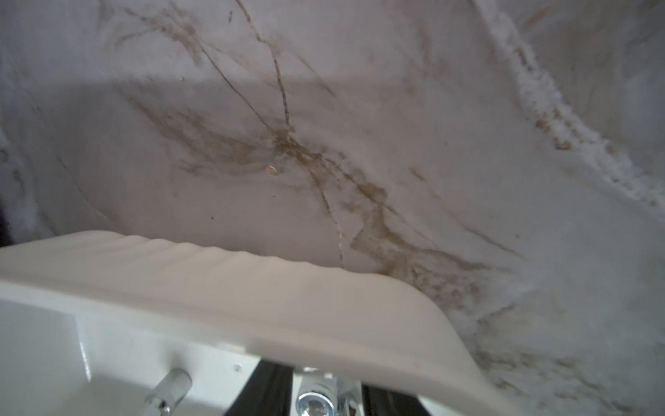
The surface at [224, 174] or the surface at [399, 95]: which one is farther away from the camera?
The surface at [224, 174].
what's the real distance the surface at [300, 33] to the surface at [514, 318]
15.2 centimetres.
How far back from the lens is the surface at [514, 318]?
10.7 centimetres.
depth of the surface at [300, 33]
9.9 centimetres.
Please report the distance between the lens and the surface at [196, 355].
14.0 centimetres.
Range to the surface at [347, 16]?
9.5 centimetres.
